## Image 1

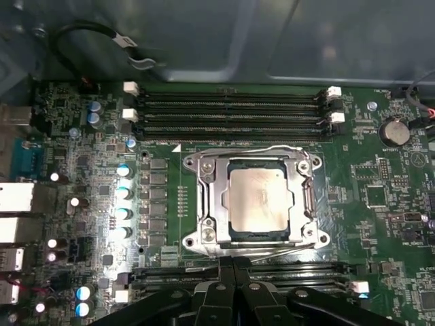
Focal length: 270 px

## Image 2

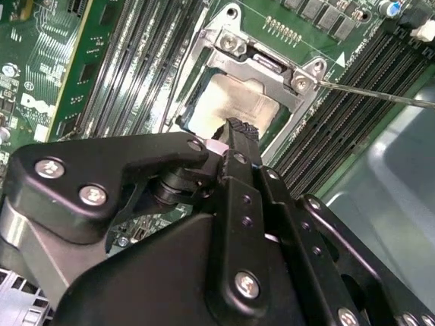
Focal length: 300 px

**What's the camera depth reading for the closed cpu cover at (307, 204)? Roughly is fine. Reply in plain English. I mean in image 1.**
Estimated at 19 cm.

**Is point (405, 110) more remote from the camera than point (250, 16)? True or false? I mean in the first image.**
true

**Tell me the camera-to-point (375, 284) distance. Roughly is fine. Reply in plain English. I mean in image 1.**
19 cm, roughly.

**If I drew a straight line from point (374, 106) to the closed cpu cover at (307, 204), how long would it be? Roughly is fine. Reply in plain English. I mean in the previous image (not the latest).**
I'd say 10 cm.

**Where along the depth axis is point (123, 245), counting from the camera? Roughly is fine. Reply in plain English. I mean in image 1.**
I'd estimate 18 cm.

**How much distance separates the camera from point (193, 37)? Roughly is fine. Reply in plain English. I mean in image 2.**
Point (193, 37) sits about 16 cm away.

